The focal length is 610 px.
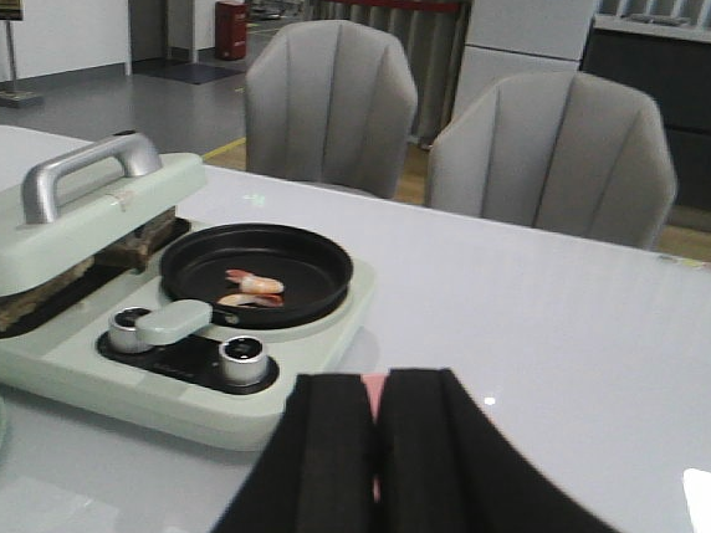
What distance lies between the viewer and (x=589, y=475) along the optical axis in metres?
0.46

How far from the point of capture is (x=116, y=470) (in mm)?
415

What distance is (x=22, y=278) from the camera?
1.338ft

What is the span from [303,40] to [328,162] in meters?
0.35

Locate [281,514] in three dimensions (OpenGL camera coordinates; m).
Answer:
(-0.009, -0.030, -0.076)

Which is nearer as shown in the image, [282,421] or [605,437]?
[282,421]

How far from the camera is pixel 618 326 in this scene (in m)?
0.66

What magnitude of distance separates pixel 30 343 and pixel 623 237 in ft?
3.50

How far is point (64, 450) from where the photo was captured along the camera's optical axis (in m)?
0.42

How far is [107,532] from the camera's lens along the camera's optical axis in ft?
1.22

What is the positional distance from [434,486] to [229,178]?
901 mm

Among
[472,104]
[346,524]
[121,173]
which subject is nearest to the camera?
[346,524]

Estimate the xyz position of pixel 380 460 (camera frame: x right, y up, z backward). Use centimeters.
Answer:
(0.4, -2.9, -9.4)

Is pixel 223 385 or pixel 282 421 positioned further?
pixel 223 385

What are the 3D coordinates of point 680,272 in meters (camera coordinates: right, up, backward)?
(0.424, -0.008, -0.801)

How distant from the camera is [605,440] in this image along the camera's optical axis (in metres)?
0.49

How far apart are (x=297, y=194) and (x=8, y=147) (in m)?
0.47

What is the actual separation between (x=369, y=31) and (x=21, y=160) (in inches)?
44.39

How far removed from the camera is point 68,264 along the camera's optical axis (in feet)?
1.43

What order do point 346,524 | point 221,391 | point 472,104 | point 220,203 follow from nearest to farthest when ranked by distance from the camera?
point 346,524, point 221,391, point 220,203, point 472,104

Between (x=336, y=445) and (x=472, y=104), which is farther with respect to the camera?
(x=472, y=104)

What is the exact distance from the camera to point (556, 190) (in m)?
1.29

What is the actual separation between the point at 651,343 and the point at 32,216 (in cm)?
57.9
